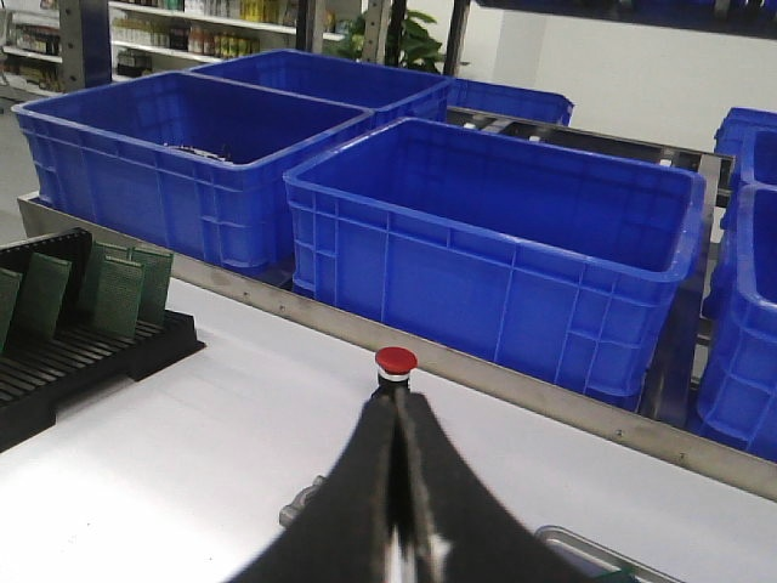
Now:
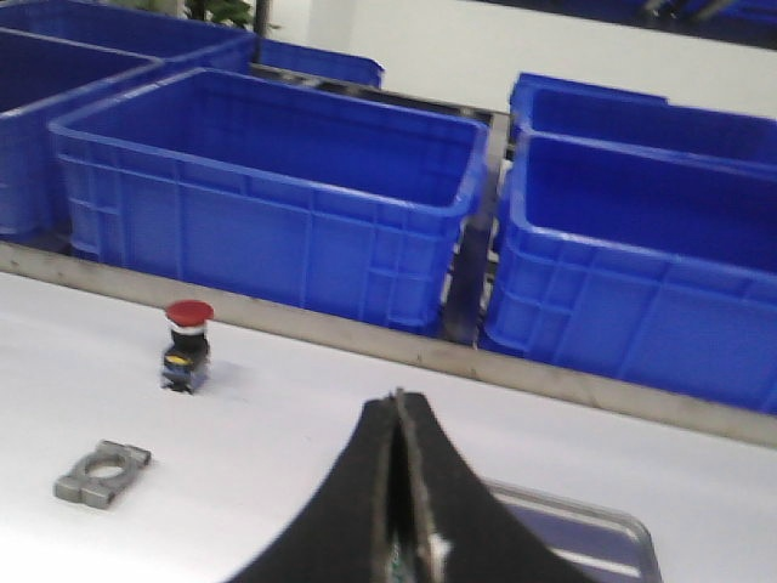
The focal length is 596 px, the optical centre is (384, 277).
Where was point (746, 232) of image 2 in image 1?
out of view
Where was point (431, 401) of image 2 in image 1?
[632, 480]
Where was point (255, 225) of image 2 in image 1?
[457, 277]
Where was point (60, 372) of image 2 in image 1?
[278, 400]
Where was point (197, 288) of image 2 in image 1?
[397, 332]
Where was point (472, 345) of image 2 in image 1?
[682, 426]
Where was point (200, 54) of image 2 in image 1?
[405, 102]
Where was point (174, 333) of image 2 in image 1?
[380, 377]
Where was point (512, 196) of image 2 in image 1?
[739, 262]
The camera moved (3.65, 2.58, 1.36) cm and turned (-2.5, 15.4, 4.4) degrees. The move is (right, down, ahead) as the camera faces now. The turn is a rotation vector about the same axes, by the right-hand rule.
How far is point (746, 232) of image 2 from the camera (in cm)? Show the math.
Match in image 1: out of view, so can't triangulate
Depth ≈ 79.6 cm
